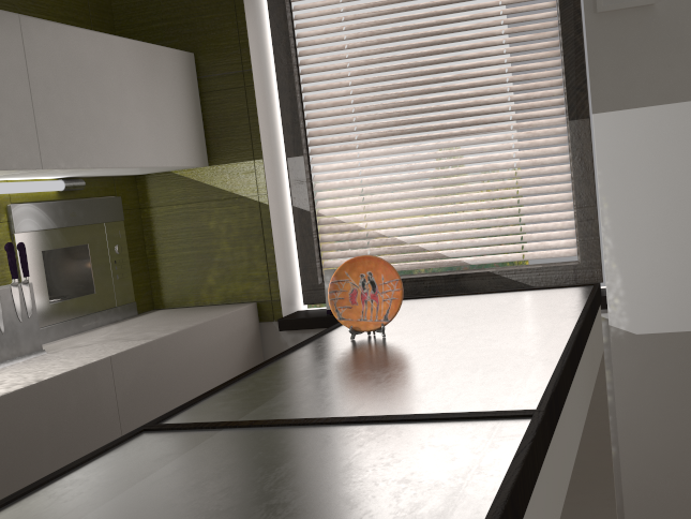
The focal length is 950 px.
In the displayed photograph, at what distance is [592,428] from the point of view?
9.05 ft

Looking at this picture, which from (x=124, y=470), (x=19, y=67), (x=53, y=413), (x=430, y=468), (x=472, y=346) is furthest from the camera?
(x=19, y=67)

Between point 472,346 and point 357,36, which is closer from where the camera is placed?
point 472,346

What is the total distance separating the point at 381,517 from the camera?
3.29 feet

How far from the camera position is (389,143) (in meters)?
3.73

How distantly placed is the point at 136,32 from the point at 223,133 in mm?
529

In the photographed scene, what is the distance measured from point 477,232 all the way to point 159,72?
1315 millimetres

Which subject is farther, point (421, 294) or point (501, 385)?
point (421, 294)

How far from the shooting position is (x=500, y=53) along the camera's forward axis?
3.56 metres

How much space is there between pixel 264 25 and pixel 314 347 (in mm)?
2003

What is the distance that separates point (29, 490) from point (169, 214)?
2.64m

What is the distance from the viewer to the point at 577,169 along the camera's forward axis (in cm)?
348

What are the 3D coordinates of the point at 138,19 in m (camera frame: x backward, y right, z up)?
(-3.79, -0.80, 0.93)

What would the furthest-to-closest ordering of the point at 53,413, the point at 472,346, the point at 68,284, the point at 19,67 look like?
the point at 68,284 → the point at 19,67 → the point at 53,413 → the point at 472,346

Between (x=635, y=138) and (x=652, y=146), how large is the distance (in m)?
0.06

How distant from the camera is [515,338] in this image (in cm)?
200

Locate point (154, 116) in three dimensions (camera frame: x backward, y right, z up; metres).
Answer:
(-3.39, -0.67, 0.50)

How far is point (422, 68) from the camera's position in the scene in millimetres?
14383

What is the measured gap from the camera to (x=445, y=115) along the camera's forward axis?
12.0ft

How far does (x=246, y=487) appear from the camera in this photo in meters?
1.17

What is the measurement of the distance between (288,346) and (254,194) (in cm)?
61

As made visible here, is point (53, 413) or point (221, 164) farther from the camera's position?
point (221, 164)

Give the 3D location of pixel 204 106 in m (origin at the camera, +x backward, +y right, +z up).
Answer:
(-3.74, -0.55, 0.59)
